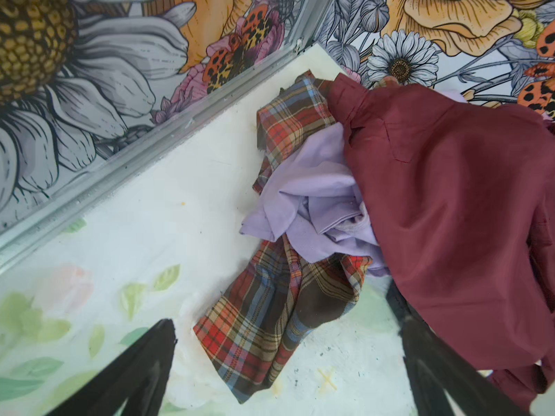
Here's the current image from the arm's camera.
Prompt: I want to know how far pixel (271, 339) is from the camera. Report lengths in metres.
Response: 0.234

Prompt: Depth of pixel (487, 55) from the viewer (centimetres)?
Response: 34.3

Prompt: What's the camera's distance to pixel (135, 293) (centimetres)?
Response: 24.2

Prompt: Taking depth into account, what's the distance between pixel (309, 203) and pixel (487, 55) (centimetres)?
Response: 38.0

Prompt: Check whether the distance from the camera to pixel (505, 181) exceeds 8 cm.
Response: yes

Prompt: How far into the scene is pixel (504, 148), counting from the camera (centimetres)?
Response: 17.3

